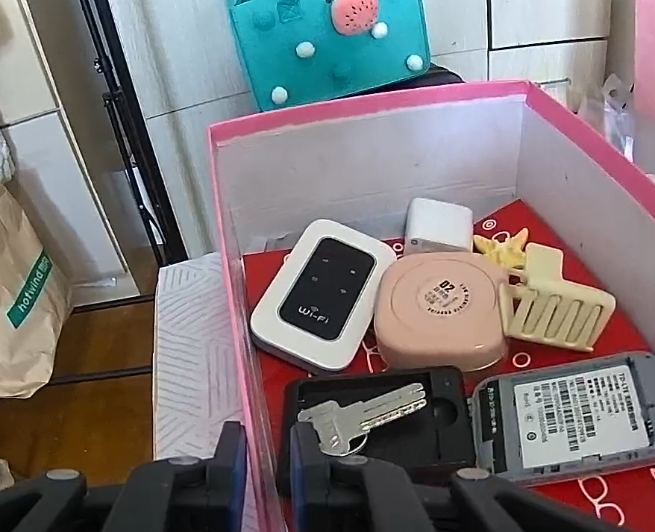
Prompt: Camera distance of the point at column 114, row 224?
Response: 122.0 centimeters

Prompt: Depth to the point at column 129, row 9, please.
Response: 83.2 centimeters

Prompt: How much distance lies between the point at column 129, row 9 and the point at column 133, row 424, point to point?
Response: 79.3 centimeters

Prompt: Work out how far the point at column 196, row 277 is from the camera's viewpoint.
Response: 36.1 centimeters

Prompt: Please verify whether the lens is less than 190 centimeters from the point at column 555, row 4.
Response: yes

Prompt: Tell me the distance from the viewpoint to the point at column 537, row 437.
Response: 23.1 centimeters

